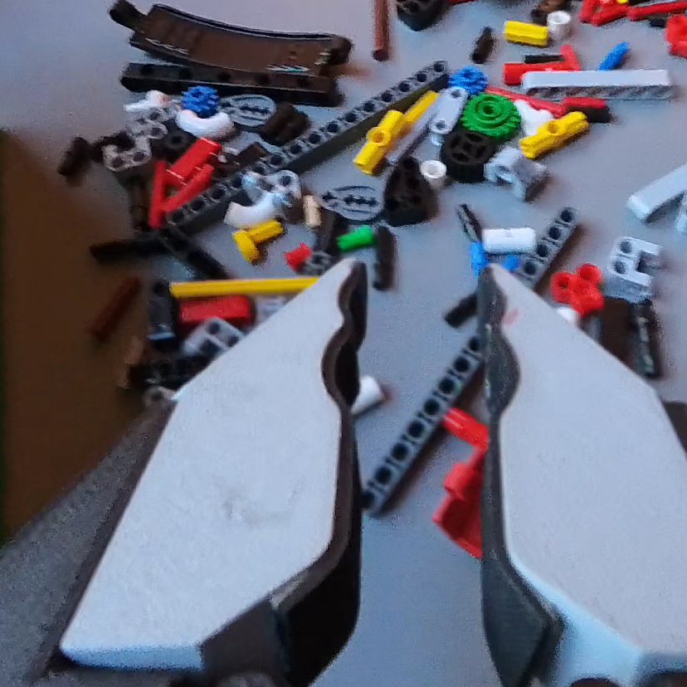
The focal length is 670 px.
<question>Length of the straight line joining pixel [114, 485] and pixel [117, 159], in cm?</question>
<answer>approx 19.8 cm</answer>
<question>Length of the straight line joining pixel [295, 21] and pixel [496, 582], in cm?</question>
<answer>approx 27.1 cm</answer>
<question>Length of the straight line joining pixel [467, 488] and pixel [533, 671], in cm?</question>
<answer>approx 9.9 cm</answer>
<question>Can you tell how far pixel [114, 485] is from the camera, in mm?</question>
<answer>86 mm or so.</answer>
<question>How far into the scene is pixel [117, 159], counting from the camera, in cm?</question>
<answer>25.7 cm, roughly.</answer>
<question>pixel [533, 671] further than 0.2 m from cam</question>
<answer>No.</answer>
